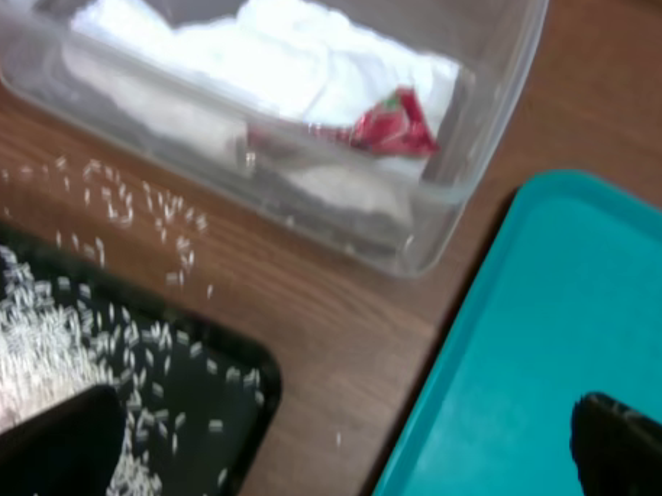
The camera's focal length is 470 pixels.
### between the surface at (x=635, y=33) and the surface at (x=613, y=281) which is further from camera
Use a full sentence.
Of the surface at (x=635, y=33) and the surface at (x=613, y=281), the more remote from the camera is the surface at (x=635, y=33).

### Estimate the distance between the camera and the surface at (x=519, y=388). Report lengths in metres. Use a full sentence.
The surface at (x=519, y=388) lies at roughly 0.282 m from the camera.

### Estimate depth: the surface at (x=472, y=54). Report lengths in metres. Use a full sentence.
The distance between the lens and the surface at (x=472, y=54) is 0.352 m.

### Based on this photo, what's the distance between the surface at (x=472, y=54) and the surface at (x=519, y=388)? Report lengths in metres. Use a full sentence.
The vector from the surface at (x=472, y=54) to the surface at (x=519, y=388) has a length of 0.244 m.

